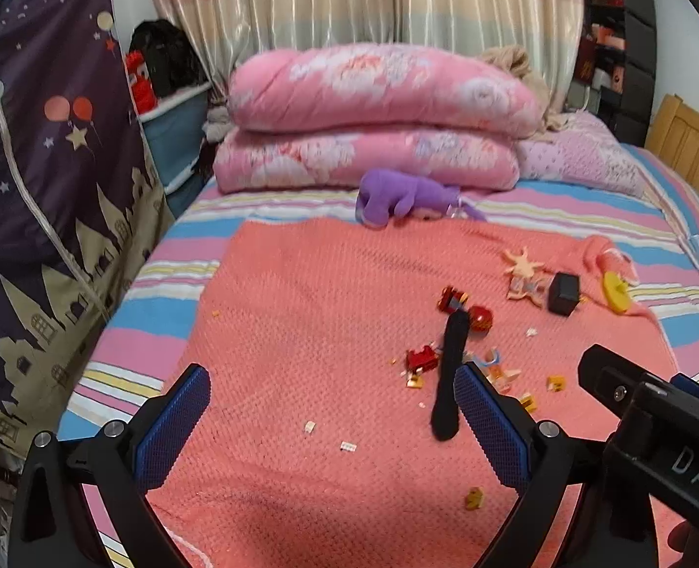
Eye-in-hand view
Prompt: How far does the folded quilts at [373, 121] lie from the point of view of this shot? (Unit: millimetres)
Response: 547mm

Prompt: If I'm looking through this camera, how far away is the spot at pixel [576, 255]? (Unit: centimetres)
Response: 46.6cm

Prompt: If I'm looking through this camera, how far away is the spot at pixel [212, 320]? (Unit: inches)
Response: 15.1in

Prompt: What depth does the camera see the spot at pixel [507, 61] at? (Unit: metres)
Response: 0.581m

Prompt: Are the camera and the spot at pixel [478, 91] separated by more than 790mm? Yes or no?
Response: no

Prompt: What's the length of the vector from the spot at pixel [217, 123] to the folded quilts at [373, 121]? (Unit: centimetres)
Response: 94.5cm

